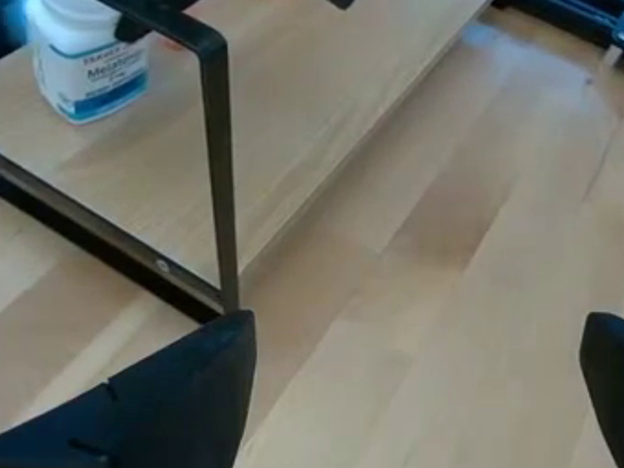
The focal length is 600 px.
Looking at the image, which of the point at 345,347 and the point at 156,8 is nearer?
the point at 156,8

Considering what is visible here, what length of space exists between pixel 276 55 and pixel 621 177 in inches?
10.13

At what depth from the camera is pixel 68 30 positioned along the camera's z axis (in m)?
0.280

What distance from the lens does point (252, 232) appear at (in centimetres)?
30.0

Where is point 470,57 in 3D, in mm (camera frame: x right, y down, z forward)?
(130, -144, 476)

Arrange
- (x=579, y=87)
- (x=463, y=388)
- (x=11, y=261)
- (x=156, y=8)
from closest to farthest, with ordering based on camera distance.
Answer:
(x=156, y=8) → (x=463, y=388) → (x=11, y=261) → (x=579, y=87)

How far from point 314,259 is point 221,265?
0.100m

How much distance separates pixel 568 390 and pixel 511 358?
0.034 meters

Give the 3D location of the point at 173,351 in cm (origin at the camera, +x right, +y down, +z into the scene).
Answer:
(-2.0, 1.7, 8.9)

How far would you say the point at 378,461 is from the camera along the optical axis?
280mm

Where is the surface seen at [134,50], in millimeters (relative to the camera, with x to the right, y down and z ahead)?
(-89, -94, 313)

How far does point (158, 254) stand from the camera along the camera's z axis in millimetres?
288

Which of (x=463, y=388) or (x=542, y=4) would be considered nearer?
(x=463, y=388)

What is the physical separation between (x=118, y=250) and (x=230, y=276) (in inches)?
3.93

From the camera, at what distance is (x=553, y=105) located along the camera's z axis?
452 millimetres

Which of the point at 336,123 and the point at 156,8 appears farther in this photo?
the point at 336,123

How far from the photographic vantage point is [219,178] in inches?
8.41

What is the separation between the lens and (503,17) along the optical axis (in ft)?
1.697

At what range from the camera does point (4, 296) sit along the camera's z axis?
1.042ft

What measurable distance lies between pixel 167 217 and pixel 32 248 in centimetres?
8.9

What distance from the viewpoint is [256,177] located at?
32.2 cm

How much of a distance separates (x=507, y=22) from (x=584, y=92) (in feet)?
0.325

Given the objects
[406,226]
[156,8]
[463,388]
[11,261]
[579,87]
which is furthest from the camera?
[579,87]
